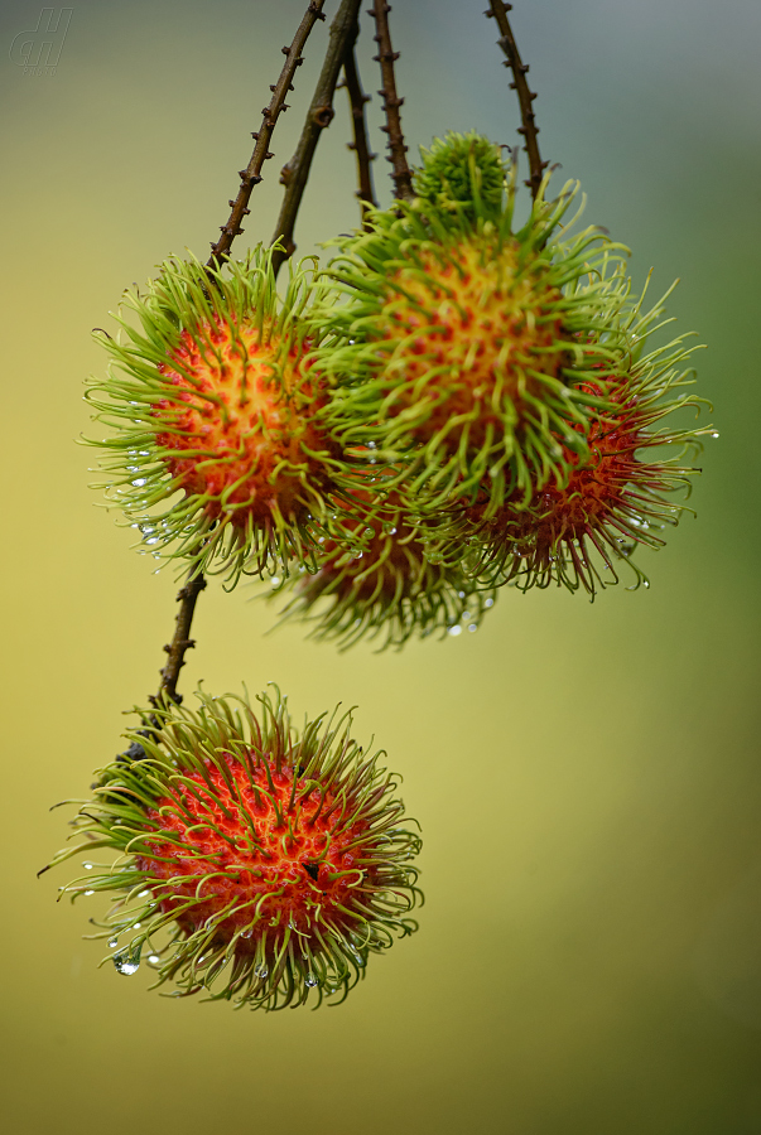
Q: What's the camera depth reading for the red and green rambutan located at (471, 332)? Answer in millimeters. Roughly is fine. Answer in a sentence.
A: The range from the camera to the red and green rambutan located at (471, 332) is 201 millimetres.
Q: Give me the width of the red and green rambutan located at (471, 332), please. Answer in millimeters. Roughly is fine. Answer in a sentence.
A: The span of the red and green rambutan located at (471, 332) from edge to edge is 56 millimetres.
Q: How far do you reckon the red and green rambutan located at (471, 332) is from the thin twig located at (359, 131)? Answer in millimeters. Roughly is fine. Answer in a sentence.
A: Taking depth into account, the red and green rambutan located at (471, 332) and the thin twig located at (359, 131) are 76 millimetres apart.
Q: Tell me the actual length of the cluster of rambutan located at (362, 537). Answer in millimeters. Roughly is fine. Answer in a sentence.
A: The span of the cluster of rambutan located at (362, 537) along its longest direction is 153 millimetres.
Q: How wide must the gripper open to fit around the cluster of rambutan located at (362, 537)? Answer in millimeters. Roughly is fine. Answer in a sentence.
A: The estimated width of the cluster of rambutan located at (362, 537) is 101 millimetres.
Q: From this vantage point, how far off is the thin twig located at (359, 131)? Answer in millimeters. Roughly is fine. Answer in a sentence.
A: The camera sees the thin twig located at (359, 131) at a depth of 256 millimetres.
